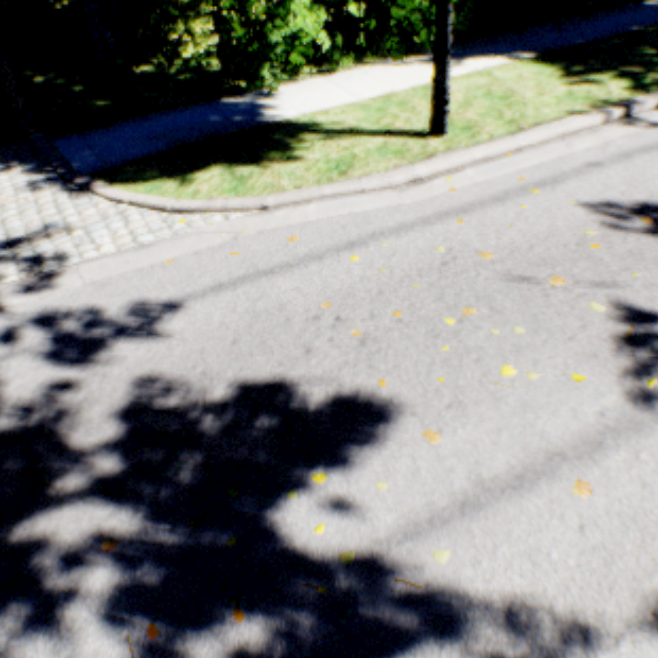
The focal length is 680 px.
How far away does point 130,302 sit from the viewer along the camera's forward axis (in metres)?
5.50

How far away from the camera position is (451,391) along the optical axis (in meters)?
4.58

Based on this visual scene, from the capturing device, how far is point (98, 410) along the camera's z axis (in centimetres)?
455

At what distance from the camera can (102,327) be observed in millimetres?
5249

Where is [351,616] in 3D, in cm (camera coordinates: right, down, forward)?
(10, 139, 342)

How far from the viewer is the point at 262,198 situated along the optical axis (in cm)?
661

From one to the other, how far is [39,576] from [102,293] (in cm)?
258

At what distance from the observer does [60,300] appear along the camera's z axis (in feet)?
18.2

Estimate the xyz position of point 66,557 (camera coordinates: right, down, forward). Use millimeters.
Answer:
(-1433, 1229, 3712)

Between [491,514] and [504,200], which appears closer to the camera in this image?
[491,514]

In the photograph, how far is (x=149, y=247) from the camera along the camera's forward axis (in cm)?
615

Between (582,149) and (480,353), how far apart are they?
12.1ft

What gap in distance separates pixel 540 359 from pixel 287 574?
2312 millimetres

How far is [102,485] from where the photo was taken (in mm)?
4077

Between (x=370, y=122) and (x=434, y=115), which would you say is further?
(x=370, y=122)

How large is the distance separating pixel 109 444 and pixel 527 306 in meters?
3.19

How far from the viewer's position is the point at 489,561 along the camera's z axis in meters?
3.63

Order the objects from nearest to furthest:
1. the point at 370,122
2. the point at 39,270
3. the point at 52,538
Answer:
the point at 52,538
the point at 39,270
the point at 370,122

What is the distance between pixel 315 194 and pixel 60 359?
2958mm

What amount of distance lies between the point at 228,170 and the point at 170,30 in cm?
481

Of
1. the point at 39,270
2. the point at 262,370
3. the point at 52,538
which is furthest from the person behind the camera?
the point at 39,270

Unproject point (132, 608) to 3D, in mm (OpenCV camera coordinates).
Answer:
(-999, 1397, 3482)
